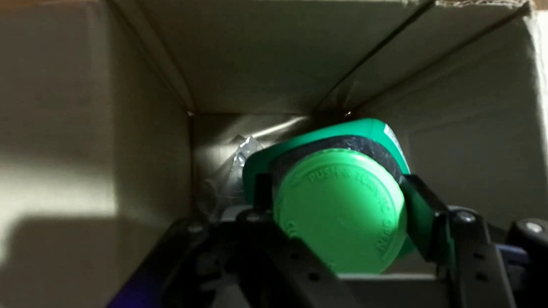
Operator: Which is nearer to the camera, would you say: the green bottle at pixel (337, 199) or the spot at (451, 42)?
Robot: The green bottle at pixel (337, 199).
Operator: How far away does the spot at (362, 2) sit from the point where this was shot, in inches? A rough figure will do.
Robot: 5 inches.
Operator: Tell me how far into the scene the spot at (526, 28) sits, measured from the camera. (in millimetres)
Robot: 153 millimetres.
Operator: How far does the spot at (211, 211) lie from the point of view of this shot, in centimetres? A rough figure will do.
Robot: 32 centimetres.
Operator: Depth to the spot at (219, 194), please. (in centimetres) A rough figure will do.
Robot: 33 centimetres.
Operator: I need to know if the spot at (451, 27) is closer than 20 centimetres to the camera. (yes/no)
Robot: Yes.
